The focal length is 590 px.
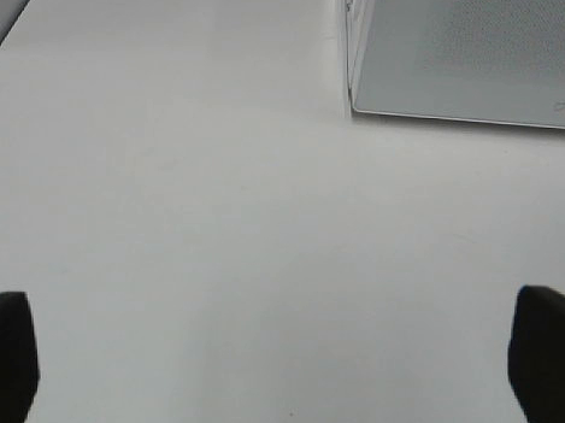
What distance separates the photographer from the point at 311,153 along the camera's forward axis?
20.23 inches

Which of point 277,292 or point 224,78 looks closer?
point 277,292

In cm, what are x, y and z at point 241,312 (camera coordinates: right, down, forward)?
(-2.8, 6.9, 41.4)

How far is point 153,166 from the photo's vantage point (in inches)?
19.52

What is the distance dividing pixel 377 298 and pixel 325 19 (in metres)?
0.348

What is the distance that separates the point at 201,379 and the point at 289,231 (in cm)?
13.0

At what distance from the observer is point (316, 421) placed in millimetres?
369

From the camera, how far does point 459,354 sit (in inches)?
15.82

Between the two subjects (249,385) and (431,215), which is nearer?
(249,385)

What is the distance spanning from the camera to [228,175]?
0.494 metres

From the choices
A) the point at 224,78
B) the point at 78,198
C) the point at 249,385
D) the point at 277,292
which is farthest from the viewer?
the point at 224,78

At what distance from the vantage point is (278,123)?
1.759ft

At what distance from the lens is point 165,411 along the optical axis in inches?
14.51

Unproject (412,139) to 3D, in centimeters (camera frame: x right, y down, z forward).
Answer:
(11.6, -6.5, 52.9)

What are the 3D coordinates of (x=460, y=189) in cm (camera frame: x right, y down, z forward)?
(14.7, -1.8, 49.3)

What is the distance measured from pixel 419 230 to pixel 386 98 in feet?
0.413

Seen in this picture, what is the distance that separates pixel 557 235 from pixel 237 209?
24.9 centimetres

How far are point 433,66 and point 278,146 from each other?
145 millimetres

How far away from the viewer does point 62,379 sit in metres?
0.378

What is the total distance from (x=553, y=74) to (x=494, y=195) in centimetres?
10.9

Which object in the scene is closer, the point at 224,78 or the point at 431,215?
the point at 431,215

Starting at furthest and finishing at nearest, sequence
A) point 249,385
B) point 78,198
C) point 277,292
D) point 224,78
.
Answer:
1. point 224,78
2. point 78,198
3. point 277,292
4. point 249,385

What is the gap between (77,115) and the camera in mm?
533
